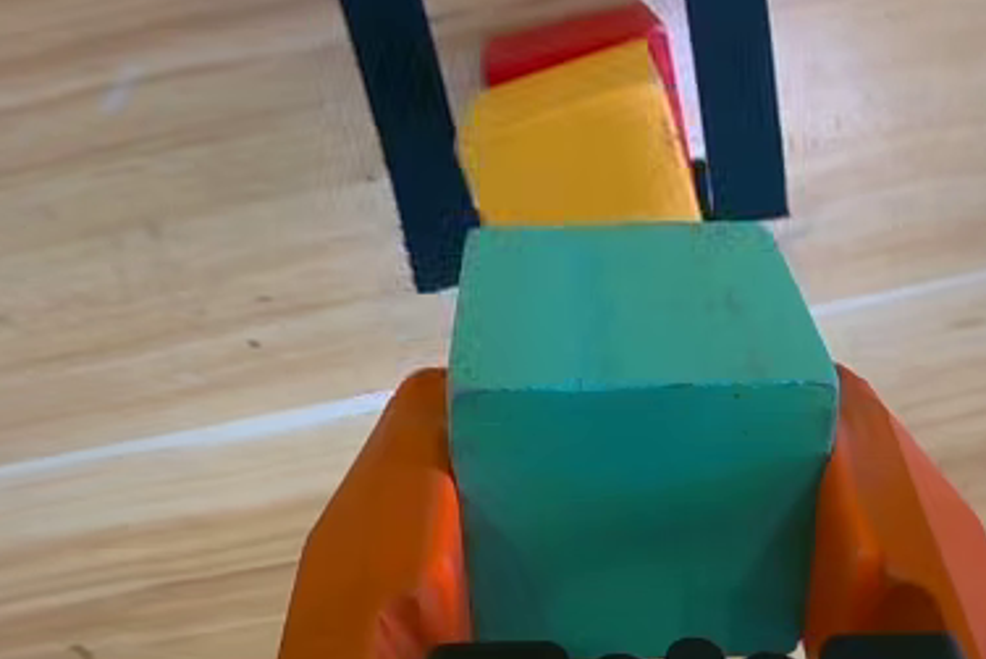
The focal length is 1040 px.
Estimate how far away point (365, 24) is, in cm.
25.1
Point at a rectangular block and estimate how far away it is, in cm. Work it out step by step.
Pixel: (643, 376)
Endpoints: (452, 446), (832, 434)
Apparent span = sqrt((832 - 452)^2 + (446 - 434)^2) = 380 px
Physical span ≈ 4.1 cm
Depth = focal length * physical span / apparent span = 1040 * 4.1 / 380 = 11.2 cm
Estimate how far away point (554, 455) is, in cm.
11.3
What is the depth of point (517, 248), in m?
0.132
